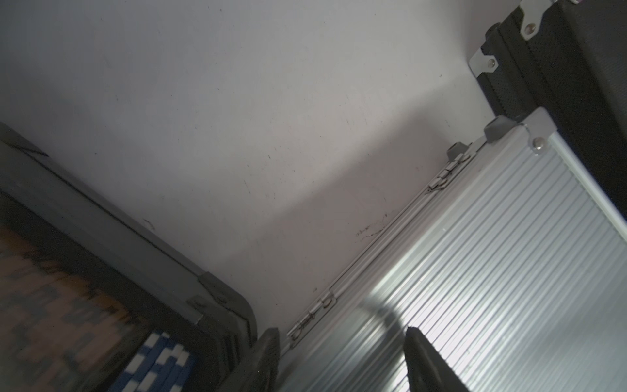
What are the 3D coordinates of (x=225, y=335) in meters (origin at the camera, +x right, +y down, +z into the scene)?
(-0.041, 0.055, 0.094)

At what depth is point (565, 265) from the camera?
113mm

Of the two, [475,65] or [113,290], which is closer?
[113,290]

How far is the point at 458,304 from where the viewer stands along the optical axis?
0.336 feet

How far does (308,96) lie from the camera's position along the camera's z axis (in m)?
0.17

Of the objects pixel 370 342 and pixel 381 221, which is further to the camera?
pixel 381 221

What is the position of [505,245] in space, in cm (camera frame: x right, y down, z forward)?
(9.1, 2.1, 10.8)

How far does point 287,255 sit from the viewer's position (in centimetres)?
14.8

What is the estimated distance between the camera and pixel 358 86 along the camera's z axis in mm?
171

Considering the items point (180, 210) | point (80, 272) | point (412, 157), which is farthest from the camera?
point (412, 157)

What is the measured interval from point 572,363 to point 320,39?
9.53 inches

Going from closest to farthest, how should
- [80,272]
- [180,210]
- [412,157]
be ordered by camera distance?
[80,272] → [180,210] → [412,157]

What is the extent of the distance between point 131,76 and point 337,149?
5.88 inches

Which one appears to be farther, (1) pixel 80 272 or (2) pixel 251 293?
(2) pixel 251 293

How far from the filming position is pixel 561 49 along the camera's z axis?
13.9 cm

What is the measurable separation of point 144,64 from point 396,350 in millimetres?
223

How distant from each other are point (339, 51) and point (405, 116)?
0.07m

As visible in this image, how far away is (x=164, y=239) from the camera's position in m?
0.14

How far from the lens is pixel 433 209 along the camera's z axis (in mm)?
108

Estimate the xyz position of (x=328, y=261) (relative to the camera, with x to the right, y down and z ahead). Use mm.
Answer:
(5, 40, 151)

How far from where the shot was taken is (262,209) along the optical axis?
0.15 metres

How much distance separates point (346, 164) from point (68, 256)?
14.7 cm

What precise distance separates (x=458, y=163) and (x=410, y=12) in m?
0.14
